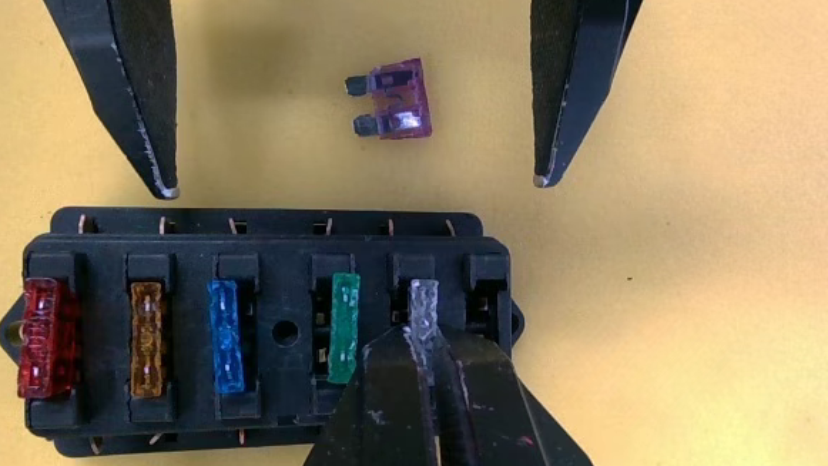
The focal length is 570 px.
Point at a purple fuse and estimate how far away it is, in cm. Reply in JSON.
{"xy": [395, 86], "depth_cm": 13.3}
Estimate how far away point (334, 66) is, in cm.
13.6
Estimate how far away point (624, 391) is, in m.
0.14
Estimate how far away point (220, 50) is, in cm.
13.3
